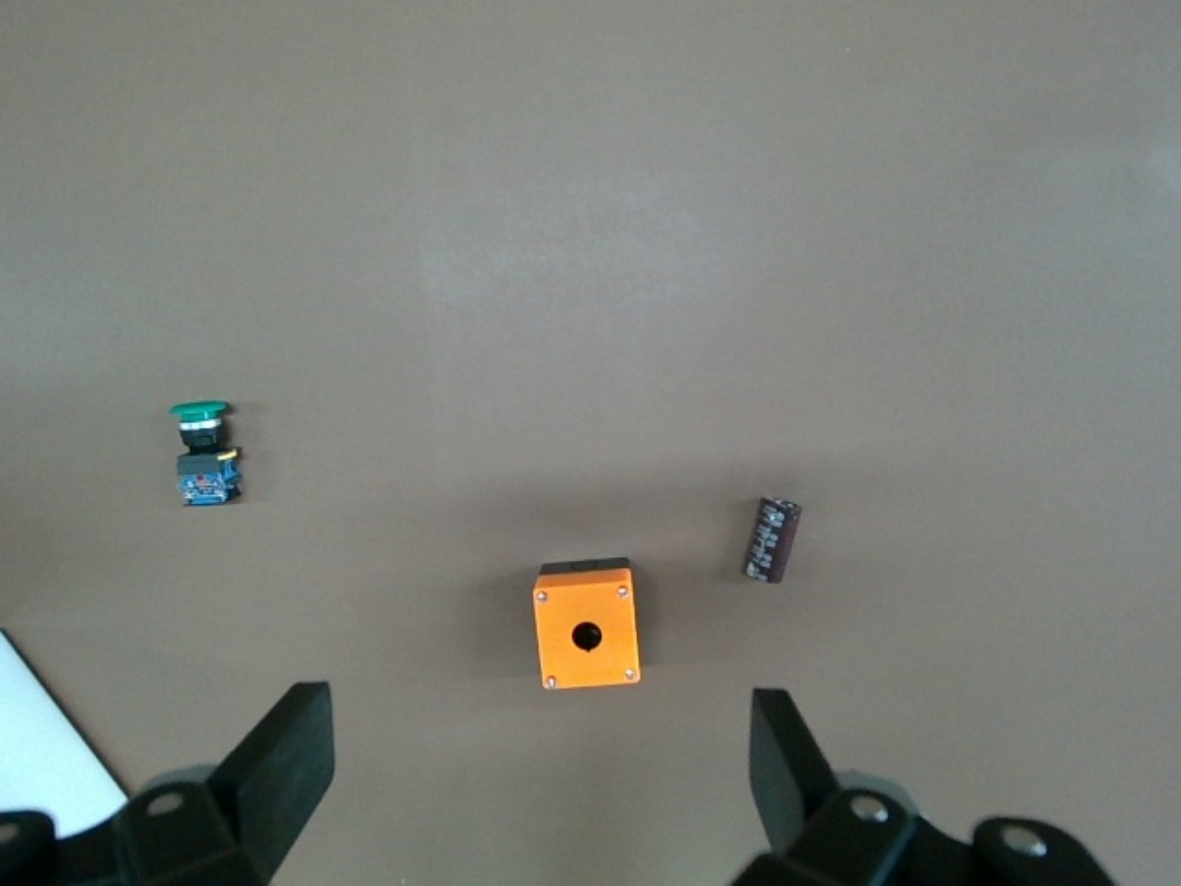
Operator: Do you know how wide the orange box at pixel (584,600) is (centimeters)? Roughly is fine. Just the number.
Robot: 7
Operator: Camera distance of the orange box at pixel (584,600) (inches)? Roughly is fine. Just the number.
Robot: 20
